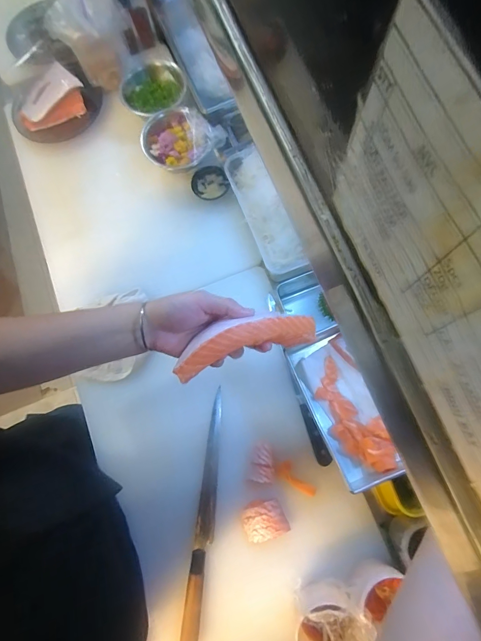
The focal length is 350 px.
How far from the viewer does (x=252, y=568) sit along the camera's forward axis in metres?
0.544

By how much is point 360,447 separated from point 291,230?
1.218 ft

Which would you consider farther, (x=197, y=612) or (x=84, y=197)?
(x=84, y=197)

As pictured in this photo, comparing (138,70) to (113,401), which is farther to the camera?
(138,70)

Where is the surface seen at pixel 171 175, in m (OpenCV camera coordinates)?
(-0.145, -0.303, 0.764)

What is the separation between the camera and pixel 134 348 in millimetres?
426

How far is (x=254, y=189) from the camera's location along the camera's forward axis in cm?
65.2

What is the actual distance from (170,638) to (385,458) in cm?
42.8

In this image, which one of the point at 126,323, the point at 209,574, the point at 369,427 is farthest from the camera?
the point at 209,574

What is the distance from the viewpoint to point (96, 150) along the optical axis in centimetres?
77.4

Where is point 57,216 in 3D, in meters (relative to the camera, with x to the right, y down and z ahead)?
(-0.378, -0.212, 0.745)

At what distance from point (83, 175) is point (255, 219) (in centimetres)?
39.5

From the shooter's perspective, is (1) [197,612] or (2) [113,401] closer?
(1) [197,612]

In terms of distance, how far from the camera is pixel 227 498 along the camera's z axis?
22.35 inches

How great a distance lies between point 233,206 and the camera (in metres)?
0.687

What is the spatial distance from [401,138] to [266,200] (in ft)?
1.919

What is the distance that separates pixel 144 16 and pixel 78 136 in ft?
0.959

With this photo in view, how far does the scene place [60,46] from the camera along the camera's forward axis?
0.842 m

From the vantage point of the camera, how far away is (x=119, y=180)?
0.776 meters

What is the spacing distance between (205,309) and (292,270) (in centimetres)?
25.1

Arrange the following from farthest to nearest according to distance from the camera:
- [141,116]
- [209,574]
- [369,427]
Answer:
[141,116]
[209,574]
[369,427]

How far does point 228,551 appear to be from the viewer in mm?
555

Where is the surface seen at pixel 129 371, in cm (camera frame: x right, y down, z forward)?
(-20.0, 9.3, 63.4)
